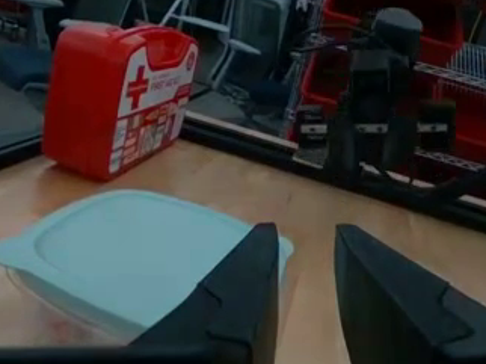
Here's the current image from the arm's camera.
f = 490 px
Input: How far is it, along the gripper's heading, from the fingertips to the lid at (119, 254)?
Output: Roughly 17.5 cm ahead of the tips.
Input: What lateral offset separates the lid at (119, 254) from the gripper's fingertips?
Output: That's 10.3 cm to the left.
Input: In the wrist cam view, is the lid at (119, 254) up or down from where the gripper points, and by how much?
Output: Around 10.5 cm down, I think.
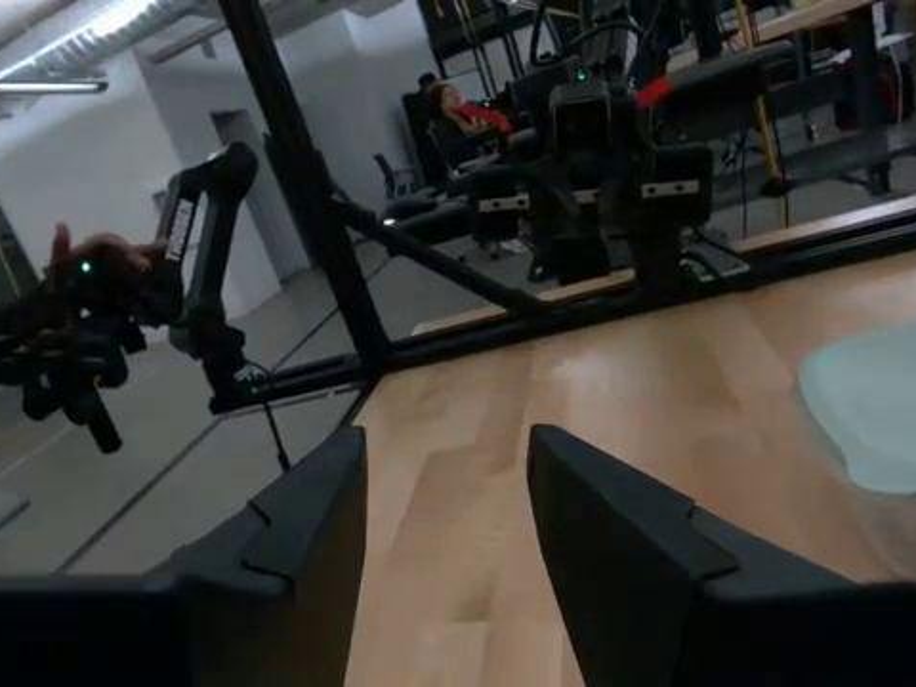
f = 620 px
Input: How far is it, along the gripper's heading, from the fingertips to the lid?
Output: Roughly 18.7 cm ahead of the tips.
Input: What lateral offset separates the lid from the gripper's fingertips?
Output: That's 24.7 cm to the right.
